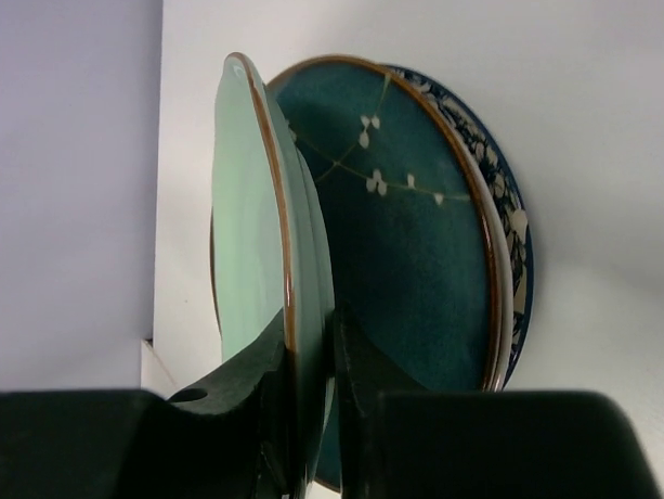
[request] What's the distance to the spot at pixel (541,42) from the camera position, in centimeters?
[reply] 17.9 centimetres.
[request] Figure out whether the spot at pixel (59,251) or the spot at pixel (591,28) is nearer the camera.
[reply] The spot at pixel (591,28).
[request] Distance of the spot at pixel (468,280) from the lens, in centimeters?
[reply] 14.8 centimetres.
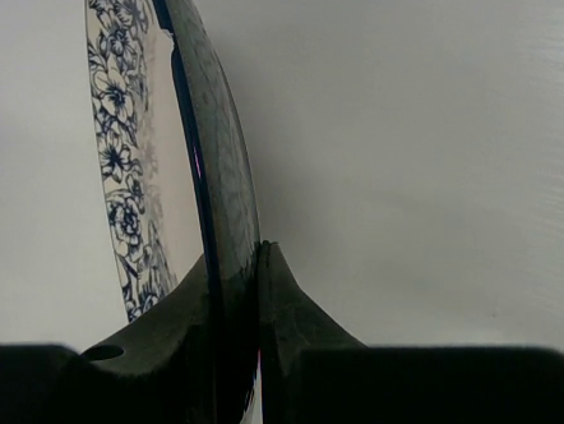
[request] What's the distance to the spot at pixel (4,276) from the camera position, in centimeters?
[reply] 33.2 centimetres.
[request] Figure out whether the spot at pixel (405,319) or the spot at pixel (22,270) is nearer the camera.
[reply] The spot at pixel (405,319).
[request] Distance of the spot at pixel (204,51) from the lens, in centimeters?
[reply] 11.9 centimetres.
